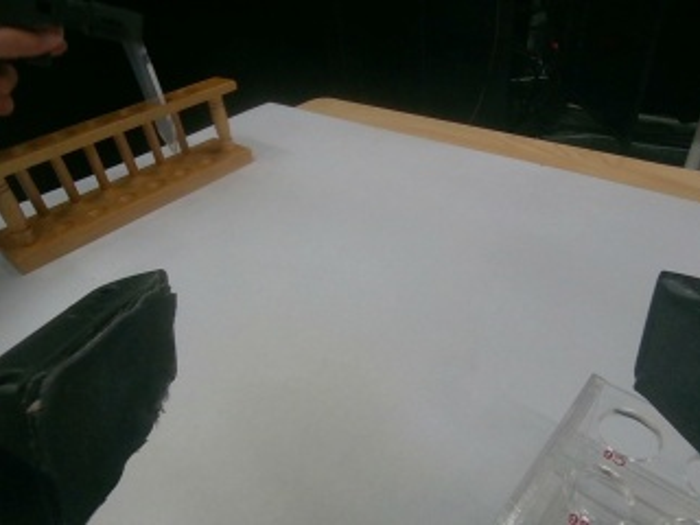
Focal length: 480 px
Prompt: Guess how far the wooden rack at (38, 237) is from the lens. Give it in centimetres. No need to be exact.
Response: About 39 centimetres.

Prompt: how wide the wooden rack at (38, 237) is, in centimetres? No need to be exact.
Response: About 9 centimetres.

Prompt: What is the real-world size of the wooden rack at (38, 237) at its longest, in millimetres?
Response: About 215 millimetres.

